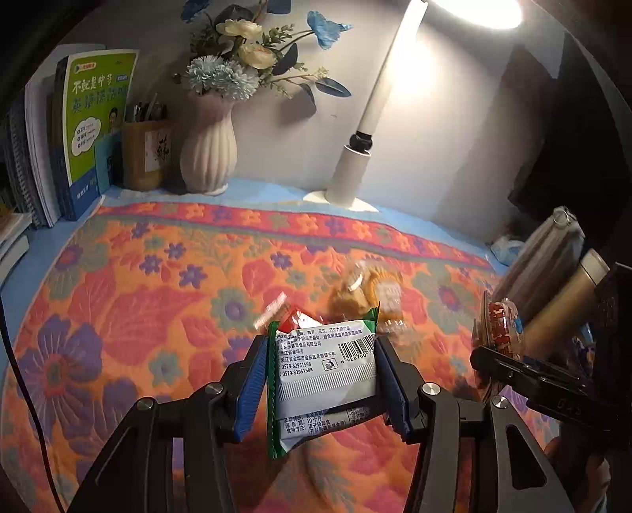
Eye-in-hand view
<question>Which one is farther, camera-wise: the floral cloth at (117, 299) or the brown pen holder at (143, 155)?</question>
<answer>The brown pen holder</answer>
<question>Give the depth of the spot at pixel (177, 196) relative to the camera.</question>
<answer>28.5 cm</answer>
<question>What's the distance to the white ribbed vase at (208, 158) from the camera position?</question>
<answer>29.2 cm</answer>
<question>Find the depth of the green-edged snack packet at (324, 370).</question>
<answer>10.1 cm</answer>
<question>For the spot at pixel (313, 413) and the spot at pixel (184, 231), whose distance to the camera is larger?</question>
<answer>The spot at pixel (184, 231)</answer>
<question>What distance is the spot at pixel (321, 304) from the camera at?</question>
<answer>24.2 cm</answer>
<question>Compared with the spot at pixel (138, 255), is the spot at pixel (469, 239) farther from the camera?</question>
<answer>Yes</answer>
